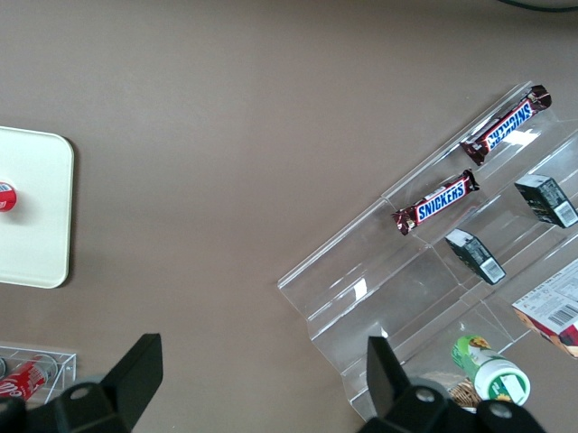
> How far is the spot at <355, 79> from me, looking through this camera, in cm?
~56.8 centimeters.
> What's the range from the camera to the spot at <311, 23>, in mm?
~556 millimeters.
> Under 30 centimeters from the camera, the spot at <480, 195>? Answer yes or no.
No.
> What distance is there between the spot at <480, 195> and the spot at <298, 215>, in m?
~0.293 meters.
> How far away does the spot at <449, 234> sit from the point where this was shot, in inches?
~20.4 inches.
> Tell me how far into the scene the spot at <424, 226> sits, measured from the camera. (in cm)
~58.1 centimeters.
